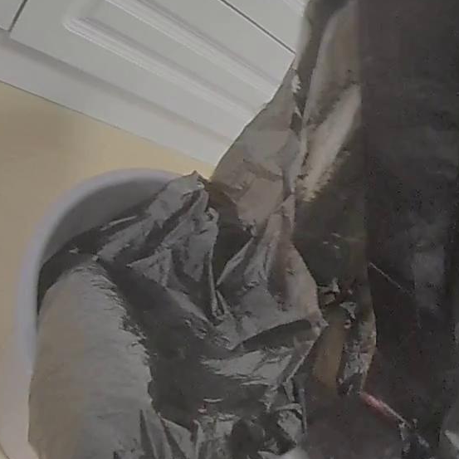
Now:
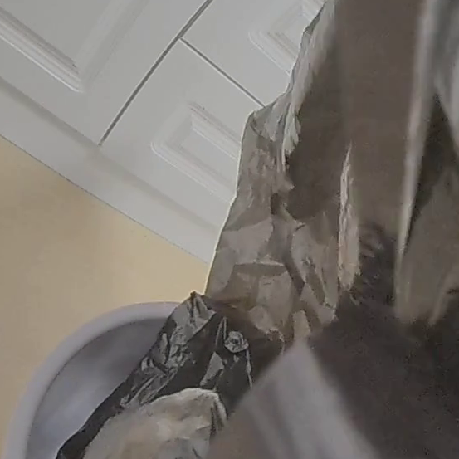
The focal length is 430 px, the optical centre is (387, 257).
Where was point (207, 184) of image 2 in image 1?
[124, 54]
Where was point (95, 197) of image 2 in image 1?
[9, 86]
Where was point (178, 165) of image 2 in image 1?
[92, 38]
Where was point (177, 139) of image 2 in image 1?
[89, 11]
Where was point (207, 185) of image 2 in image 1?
[124, 54]
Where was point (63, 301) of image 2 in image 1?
[2, 195]
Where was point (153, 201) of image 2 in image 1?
[70, 78]
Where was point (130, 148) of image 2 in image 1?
[42, 29]
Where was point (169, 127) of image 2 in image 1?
[80, 0]
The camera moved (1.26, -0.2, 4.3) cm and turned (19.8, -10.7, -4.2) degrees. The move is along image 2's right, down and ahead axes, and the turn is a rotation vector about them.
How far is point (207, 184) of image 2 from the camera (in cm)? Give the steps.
In image 1: (124, 54)
Lens distortion: too large to triangulate
Depth ≈ 52.7 cm
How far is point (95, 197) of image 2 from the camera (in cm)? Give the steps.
In image 1: (9, 86)
Lens distortion: too large to triangulate
Depth ≈ 51.5 cm
